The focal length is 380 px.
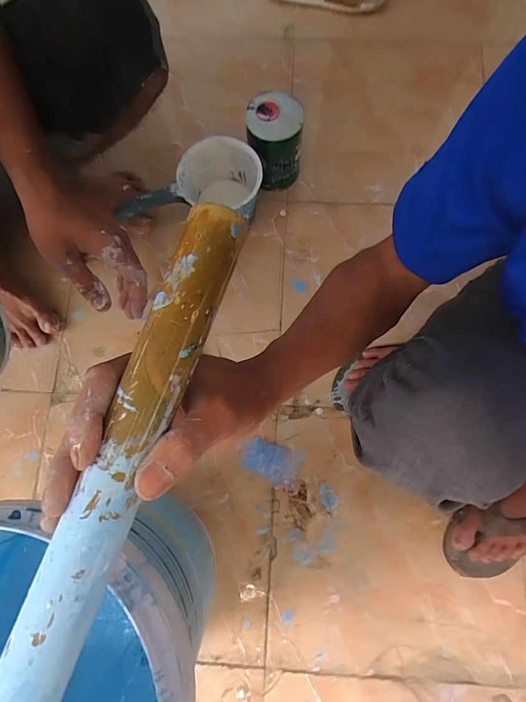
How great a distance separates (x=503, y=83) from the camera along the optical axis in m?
0.257

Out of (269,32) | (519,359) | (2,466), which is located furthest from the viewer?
(269,32)

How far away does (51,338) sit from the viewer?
2.318 feet

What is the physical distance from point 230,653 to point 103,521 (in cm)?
56.6

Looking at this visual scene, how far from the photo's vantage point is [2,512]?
1.061 ft

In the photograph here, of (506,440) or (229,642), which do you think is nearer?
(506,440)

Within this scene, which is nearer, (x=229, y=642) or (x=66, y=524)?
(x=66, y=524)

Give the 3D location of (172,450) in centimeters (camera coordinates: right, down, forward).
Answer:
(-4.5, 4.9, 18.9)

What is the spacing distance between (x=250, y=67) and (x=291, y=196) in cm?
30.3

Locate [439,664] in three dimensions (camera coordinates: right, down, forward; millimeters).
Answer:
(269, 477, 585)

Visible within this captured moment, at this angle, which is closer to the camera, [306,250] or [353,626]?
[353,626]

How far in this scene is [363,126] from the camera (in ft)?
2.723

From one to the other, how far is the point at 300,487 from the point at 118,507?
50.3 cm

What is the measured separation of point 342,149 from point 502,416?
0.707m

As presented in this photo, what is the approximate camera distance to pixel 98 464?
0.184 meters

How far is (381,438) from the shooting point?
0.292 m

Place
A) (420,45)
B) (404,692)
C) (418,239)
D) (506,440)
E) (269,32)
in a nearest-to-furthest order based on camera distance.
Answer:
(506,440), (418,239), (404,692), (269,32), (420,45)

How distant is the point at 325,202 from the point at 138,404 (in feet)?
2.226

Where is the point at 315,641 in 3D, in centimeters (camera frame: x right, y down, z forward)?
(8.2, 45.0, 59.4)

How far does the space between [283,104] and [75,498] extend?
27.08 inches

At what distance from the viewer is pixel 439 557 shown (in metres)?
0.612

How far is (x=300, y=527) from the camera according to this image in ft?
2.070

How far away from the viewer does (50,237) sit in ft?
1.238
